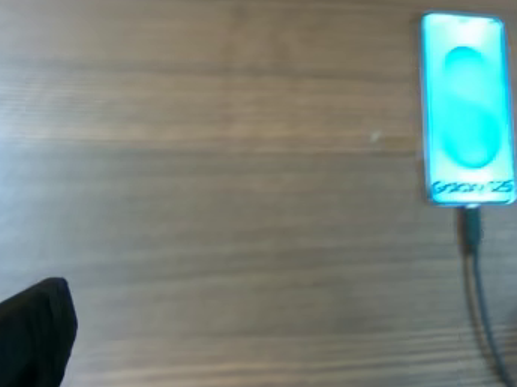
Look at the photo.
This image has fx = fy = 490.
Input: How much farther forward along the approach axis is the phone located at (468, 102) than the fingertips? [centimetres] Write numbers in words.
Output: Twenty-seven centimetres.
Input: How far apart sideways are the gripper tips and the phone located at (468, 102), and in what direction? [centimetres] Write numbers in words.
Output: Twelve centimetres right.
